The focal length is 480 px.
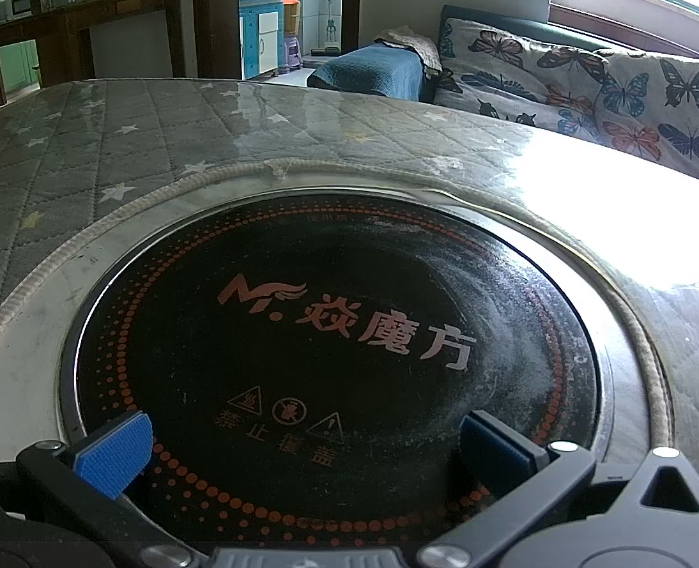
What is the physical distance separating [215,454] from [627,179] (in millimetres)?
410

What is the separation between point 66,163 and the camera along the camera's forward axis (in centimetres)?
33.4

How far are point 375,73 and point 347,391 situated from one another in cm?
117.7

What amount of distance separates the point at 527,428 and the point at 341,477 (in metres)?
0.072

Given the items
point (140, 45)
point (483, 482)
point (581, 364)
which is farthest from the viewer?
point (140, 45)

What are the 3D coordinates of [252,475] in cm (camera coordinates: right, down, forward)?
(-3.1, 6.2, 14.2)

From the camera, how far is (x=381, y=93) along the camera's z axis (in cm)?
117.3

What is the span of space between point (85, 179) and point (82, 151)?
0.229 feet

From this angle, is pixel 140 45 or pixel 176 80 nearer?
pixel 176 80

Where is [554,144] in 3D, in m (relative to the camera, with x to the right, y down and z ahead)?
(0.203, -0.138, 0.423)

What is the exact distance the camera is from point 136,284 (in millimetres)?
217

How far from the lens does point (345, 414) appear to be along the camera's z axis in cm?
16.6

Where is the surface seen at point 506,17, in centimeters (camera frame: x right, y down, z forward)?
(61.4, -100.8, 152.8)

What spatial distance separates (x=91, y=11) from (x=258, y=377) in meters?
2.066

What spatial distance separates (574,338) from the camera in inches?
8.05

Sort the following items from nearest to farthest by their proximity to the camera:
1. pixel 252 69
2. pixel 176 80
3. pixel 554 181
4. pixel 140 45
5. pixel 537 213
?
pixel 537 213
pixel 554 181
pixel 176 80
pixel 140 45
pixel 252 69

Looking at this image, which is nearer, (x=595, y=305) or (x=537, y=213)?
(x=595, y=305)

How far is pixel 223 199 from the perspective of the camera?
0.945 ft

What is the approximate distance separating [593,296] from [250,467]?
0.192 m

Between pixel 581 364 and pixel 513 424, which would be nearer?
pixel 513 424

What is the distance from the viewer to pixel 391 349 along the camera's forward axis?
19.3 cm

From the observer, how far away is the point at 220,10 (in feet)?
6.891

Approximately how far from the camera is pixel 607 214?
0.312 m
